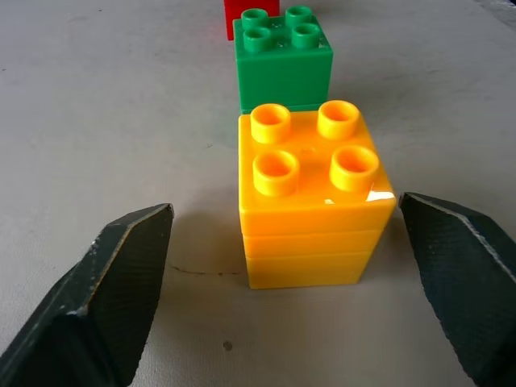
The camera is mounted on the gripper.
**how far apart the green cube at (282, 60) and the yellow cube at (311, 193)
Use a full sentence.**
The straight-line distance between the green cube at (282, 60) and the yellow cube at (311, 193) is 5.7 centimeters.

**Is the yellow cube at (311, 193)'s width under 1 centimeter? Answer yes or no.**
no

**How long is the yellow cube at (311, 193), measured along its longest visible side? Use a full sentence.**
The estimated length of the yellow cube at (311, 193) is 4.7 centimeters.

